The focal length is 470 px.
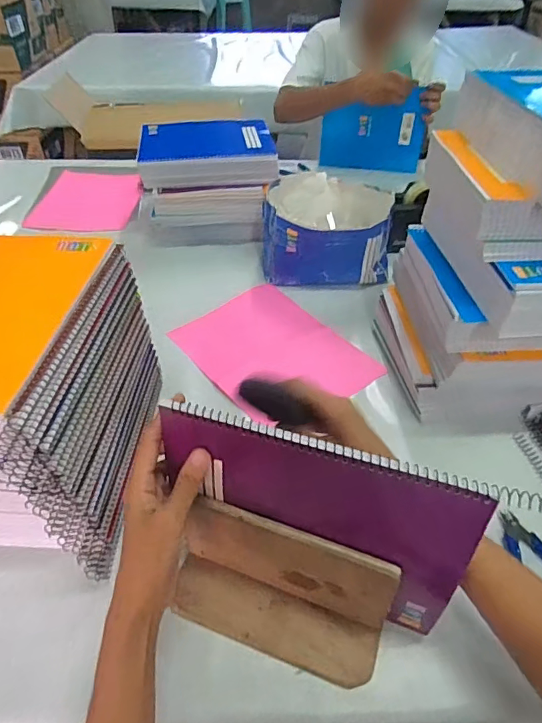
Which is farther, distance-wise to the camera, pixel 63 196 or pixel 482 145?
pixel 63 196

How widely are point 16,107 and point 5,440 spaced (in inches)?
66.15

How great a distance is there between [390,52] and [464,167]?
0.86m

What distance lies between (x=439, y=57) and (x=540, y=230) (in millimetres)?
2068

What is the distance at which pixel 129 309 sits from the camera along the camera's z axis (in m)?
0.53

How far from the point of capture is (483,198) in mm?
444

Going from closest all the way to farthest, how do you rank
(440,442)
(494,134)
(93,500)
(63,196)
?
(93,500) → (494,134) → (440,442) → (63,196)

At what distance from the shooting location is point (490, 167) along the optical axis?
50.5cm

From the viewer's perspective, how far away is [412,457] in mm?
580

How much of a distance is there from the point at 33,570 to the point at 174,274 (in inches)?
22.62

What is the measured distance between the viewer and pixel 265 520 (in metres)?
0.39

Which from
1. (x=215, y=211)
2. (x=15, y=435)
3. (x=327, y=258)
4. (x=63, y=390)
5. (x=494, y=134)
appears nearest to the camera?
(x=15, y=435)

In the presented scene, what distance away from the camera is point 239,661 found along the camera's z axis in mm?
437

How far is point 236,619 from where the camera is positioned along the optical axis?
1.429 ft

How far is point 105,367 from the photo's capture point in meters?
0.47

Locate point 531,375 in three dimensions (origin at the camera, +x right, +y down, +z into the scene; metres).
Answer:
(0.321, 0.017, 0.577)

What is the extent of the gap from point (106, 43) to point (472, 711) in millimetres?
2642

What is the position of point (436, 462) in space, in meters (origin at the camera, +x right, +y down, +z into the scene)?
(0.204, 0.125, 0.579)

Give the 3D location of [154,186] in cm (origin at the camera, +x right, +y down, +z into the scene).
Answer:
(-20.6, -30.9, 83.0)

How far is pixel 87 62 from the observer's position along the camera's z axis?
193.8cm

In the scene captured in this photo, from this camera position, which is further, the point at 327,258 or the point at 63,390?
the point at 327,258

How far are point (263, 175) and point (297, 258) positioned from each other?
18.3cm

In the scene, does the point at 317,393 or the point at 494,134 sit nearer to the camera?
the point at 317,393
